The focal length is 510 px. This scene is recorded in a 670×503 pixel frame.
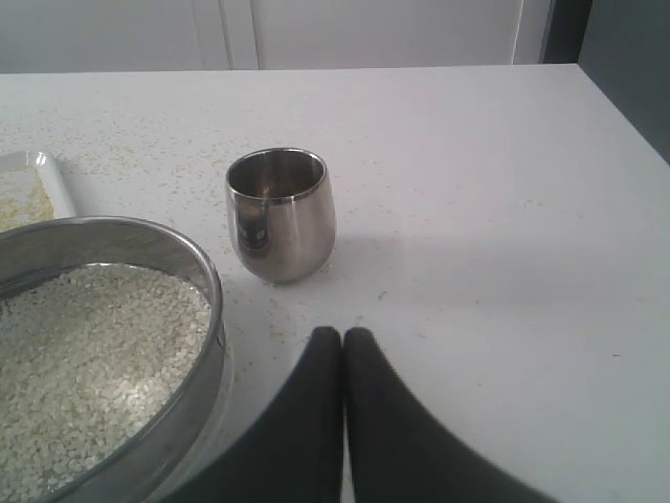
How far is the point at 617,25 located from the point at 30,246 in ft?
2.294

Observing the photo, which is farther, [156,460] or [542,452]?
[542,452]

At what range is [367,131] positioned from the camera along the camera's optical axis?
1.979ft

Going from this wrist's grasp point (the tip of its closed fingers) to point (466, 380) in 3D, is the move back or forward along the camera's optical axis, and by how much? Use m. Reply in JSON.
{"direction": "forward", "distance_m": 0.199}

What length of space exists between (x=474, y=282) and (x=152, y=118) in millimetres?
445

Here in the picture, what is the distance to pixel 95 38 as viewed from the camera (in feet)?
3.095

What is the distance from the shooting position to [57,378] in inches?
12.64

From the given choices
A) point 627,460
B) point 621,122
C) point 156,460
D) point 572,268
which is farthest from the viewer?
point 621,122

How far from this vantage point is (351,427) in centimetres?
8.9

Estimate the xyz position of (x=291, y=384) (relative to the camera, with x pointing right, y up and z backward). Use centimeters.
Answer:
(-0.7, -2.5, -8.6)

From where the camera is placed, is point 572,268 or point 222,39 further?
point 222,39

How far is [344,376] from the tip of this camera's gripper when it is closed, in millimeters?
30

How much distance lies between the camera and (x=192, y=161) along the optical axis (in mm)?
545

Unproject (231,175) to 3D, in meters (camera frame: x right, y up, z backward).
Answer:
(-0.072, 0.042, -0.366)

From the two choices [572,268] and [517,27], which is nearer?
[572,268]

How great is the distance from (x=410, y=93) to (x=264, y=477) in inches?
26.74

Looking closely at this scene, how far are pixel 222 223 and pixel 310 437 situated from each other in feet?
1.301

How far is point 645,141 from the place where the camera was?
1.885 ft

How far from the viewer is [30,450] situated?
0.927 feet

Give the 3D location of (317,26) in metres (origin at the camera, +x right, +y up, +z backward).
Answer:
(-0.029, 0.370, -0.926)

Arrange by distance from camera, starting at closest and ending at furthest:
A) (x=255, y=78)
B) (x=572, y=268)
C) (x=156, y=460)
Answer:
(x=156, y=460) → (x=572, y=268) → (x=255, y=78)

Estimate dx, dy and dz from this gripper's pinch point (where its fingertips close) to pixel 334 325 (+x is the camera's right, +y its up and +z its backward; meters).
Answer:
(-0.001, 0.014, 0.009)

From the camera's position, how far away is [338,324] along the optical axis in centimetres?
11.1

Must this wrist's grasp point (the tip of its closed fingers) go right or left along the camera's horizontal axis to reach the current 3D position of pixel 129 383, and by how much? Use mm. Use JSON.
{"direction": "left", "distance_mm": 127}

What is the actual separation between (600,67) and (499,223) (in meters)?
0.390

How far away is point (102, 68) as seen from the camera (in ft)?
3.196

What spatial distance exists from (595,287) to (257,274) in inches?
9.89
